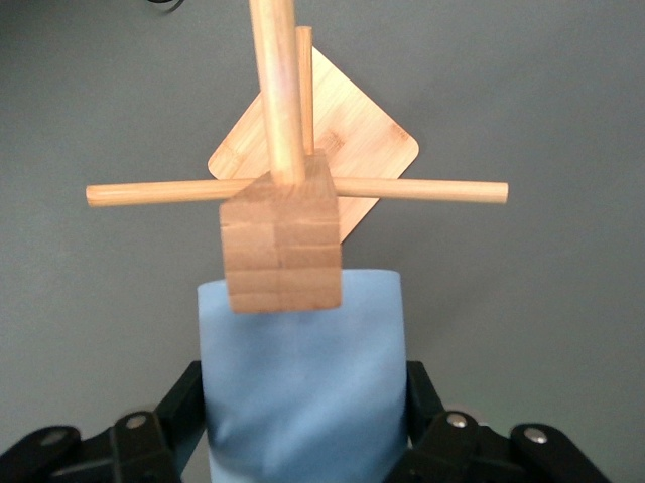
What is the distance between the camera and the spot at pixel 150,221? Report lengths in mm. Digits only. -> 423
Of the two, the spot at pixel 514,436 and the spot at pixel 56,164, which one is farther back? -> spot at pixel 56,164
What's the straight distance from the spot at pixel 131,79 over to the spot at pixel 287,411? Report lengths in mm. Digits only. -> 389
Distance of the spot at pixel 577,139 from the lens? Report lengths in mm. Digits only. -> 410
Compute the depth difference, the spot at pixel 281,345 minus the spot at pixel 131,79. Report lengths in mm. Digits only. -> -271
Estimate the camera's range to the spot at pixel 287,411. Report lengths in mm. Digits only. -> 115
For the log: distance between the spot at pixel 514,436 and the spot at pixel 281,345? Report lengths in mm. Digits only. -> 68
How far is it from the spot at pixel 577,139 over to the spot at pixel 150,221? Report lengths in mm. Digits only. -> 467
